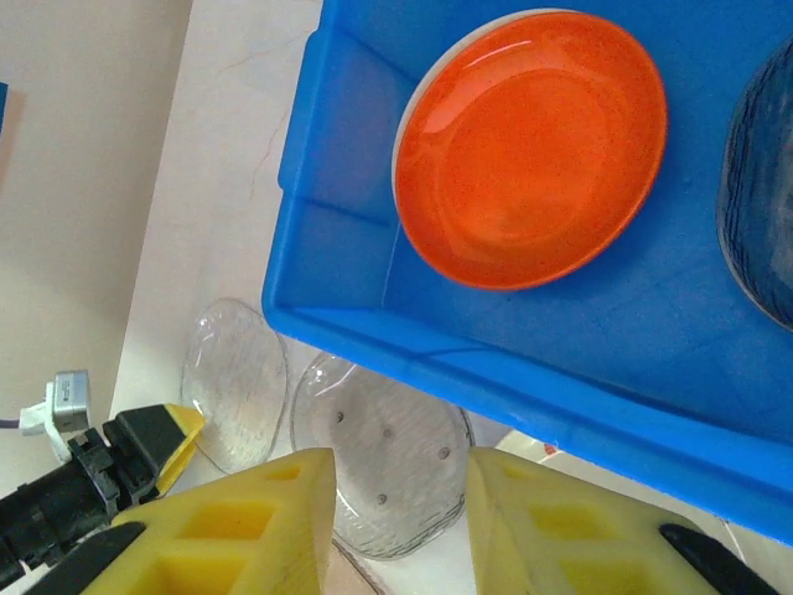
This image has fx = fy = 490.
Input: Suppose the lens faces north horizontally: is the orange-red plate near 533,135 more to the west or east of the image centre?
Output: east
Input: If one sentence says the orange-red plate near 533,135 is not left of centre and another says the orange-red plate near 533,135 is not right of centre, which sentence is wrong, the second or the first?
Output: the second
